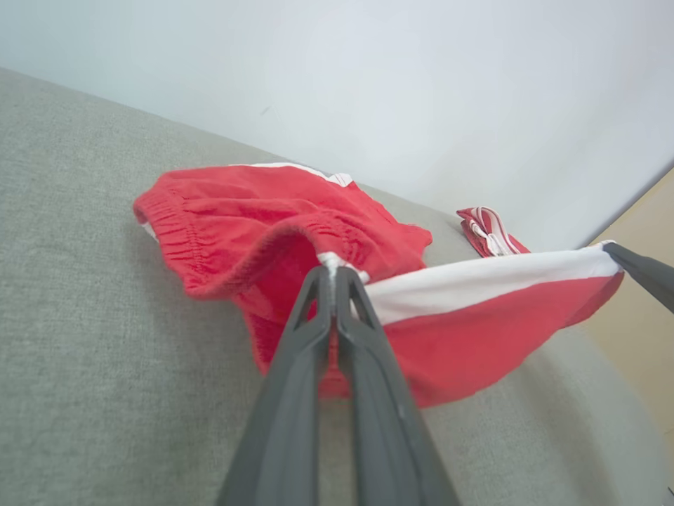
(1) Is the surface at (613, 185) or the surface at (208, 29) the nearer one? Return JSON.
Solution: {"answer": "surface at (208, 29)"}
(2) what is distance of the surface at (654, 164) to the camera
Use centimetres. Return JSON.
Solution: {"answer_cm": 108.1}
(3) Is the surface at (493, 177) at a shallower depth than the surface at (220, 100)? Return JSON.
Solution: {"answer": false}
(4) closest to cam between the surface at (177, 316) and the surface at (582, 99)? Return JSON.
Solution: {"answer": "surface at (177, 316)"}
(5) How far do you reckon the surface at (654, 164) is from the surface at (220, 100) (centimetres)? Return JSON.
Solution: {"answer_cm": 128.6}
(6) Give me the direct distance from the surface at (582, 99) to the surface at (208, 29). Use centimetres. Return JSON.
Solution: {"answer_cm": 83.4}
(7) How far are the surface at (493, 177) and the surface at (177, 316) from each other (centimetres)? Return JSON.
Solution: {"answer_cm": 89.5}
